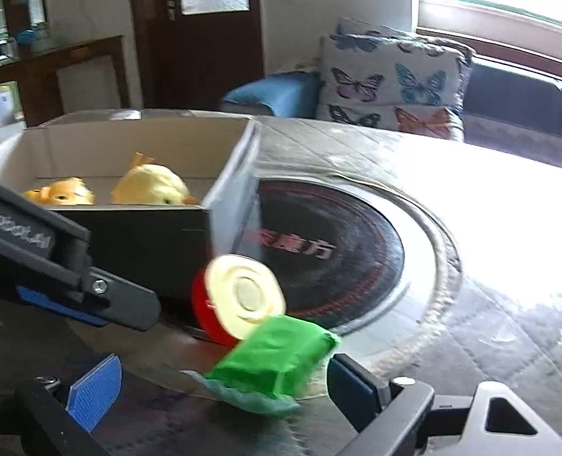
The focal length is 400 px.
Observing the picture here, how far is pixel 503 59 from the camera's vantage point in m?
1.77

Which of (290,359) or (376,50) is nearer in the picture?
(290,359)

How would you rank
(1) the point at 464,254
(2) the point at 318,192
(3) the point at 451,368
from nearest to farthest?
(3) the point at 451,368 → (1) the point at 464,254 → (2) the point at 318,192

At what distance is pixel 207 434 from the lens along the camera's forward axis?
0.18 m

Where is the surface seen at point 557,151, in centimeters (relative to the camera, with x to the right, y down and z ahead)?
(126.2, -36.6, 149.1)

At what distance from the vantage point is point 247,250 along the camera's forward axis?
323 millimetres

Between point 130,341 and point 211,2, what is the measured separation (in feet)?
8.52

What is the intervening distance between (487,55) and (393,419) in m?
2.27

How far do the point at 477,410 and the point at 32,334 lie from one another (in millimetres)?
258

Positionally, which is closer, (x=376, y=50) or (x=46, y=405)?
(x=46, y=405)

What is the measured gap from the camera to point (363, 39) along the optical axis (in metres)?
1.53

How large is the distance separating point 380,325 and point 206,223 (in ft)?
0.42

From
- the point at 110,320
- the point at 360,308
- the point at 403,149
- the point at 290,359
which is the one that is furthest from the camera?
the point at 403,149

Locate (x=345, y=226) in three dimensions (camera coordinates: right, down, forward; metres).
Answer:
(0.057, -0.001, 0.355)

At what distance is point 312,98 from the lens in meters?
1.64

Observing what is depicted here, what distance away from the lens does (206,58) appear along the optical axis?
7.689 ft

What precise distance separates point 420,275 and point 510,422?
0.23m

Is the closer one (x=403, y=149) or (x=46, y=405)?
(x=46, y=405)

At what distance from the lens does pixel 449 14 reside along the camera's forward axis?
79.83 inches

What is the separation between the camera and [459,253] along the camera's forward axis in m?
0.32

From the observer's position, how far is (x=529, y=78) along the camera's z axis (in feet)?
4.80

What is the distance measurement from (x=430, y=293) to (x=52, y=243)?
250 millimetres

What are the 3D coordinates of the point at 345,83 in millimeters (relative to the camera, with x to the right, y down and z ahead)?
(278, -595, 1582)
